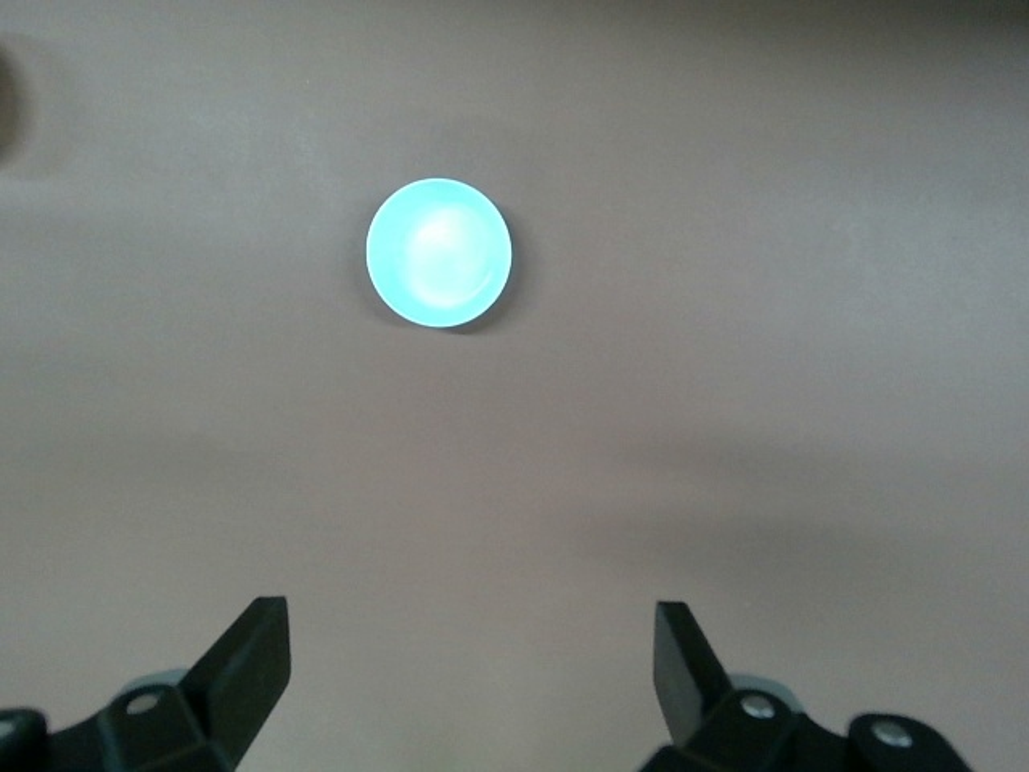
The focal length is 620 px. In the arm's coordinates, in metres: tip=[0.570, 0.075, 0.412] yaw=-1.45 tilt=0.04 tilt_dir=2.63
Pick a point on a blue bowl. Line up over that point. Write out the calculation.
Blue bowl: pixel (438, 234)
Spot straight below the gripper: (511, 390)
Error right in the picture ≈ -0.063 m
Error up in the picture ≈ 0.138 m
Picture right, in the arm's axes = (cos(yaw), sin(yaw)) = (cos(-1.45), sin(-1.45)) = (0.121, -0.993)
Picture up, in the arm's axes = (-sin(yaw), cos(yaw)) = (0.993, 0.121)
Move = error right * picture right + error up * picture up = -0.063 * (0.121, -0.993) + 0.138 * (0.993, 0.121) = (0.129, 0.079) m
New position = tip + move = (0.570, 0.075) + (0.129, 0.079) = (0.699, 0.154) m
Length of the move = sqrt(0.129^2 + 0.079^2) = 0.151 m
Lined up already (within 0.02 m)? 0.151 >= 0.02, so no
